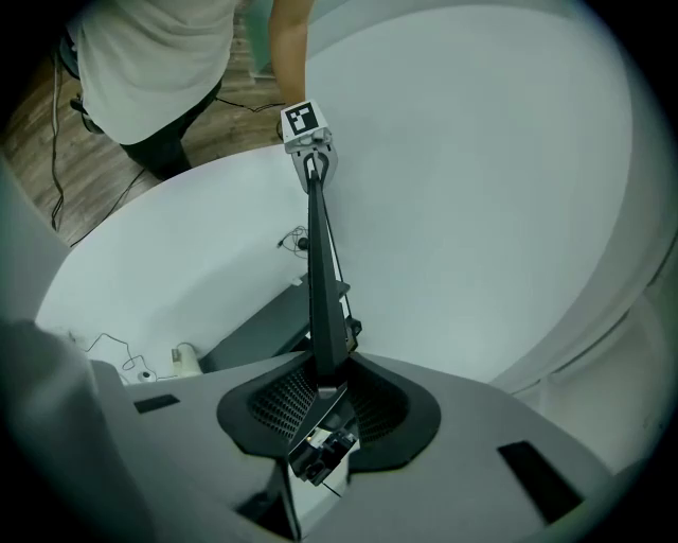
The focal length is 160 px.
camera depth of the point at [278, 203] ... 0.598 m
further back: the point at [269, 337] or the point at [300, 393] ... the point at [269, 337]
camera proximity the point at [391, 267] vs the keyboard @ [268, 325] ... the keyboard @ [268, 325]
